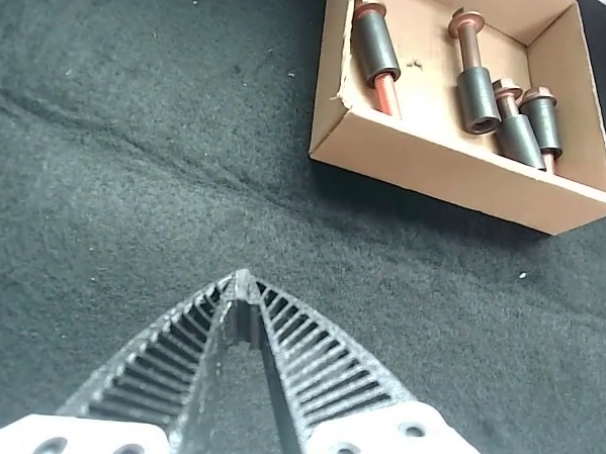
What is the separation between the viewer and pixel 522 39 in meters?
0.295

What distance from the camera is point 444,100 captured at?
25.4 cm

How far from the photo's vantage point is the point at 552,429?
0.687 feet

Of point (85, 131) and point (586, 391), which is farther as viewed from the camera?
point (586, 391)

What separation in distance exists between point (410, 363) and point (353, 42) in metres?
0.161

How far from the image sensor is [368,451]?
0.235 ft

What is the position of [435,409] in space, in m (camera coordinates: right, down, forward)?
(0.053, 0.073, 0.188)

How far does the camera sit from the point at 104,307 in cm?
14.8

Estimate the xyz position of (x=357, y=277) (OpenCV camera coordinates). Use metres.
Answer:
(0.023, 0.021, 0.193)

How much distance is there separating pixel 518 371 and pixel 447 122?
128 millimetres

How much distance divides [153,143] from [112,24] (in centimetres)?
5.2

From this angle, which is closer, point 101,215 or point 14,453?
point 14,453

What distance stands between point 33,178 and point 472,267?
0.187 meters

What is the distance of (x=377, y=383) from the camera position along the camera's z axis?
0.288 feet

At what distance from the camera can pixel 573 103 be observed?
25.4 centimetres

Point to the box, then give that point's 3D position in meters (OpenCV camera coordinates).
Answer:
(448,173), at (0.064, -0.023, 0.203)

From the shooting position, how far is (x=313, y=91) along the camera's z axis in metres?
0.215

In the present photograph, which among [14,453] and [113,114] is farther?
[113,114]
